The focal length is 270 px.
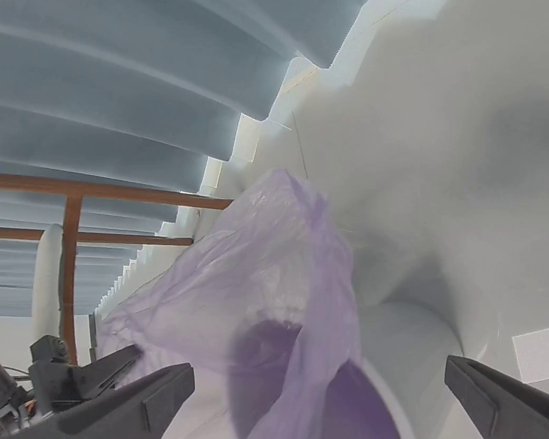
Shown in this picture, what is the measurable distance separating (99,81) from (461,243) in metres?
0.726

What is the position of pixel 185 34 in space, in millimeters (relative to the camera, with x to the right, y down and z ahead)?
(-174, -338, 450)

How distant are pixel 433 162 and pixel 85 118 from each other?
2.171 feet

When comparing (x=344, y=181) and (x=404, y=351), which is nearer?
(x=404, y=351)

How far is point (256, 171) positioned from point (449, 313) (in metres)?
0.544

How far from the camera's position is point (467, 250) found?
0.305 m

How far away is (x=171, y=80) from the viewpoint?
489 mm

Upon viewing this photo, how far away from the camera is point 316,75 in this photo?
577 mm

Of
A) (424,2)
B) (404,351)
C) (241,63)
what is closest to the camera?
(404,351)

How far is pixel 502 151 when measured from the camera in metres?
0.281

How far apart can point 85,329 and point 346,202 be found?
13.439 feet

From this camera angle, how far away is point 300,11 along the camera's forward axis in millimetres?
411

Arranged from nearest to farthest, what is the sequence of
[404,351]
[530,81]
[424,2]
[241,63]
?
[404,351], [530,81], [424,2], [241,63]

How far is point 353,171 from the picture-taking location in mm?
469

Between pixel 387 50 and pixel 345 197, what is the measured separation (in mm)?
295

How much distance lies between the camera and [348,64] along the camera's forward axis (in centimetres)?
50.9

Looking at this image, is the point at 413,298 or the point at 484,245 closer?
the point at 484,245

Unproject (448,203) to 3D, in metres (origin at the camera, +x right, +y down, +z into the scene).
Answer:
(0.242, -0.026, 0.334)

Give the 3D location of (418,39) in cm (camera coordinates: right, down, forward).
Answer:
(24.1, -32.5, 39.1)

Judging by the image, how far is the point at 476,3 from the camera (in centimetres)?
30.8

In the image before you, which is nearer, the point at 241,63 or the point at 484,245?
the point at 484,245

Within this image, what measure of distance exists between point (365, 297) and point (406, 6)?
559 millimetres

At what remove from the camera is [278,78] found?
1.943 feet
